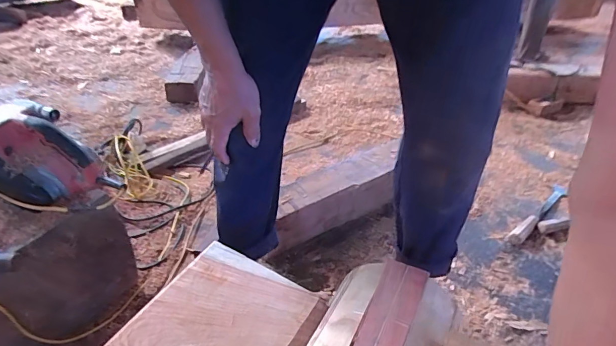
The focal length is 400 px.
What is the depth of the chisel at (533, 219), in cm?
115.0
